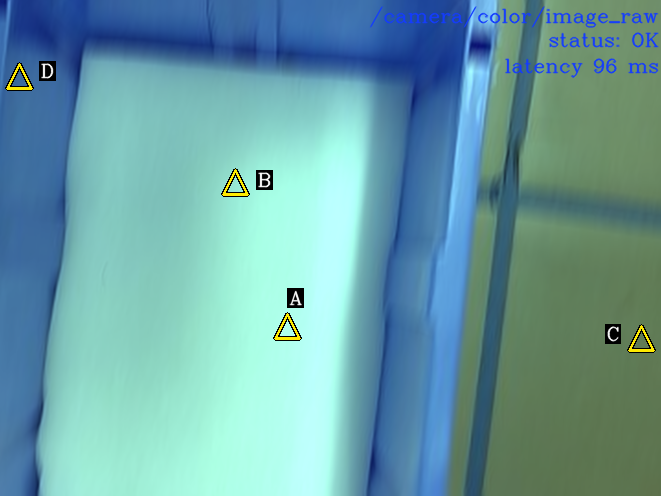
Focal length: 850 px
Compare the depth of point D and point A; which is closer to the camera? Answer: The closer one is point D.
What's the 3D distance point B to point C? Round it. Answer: It comes to 24 centimeters.
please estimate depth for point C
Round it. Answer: It's roughly 48 centimeters from the lens.
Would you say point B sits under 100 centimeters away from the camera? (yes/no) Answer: Yes.
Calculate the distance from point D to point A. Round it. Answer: I'd say 18 centimeters.
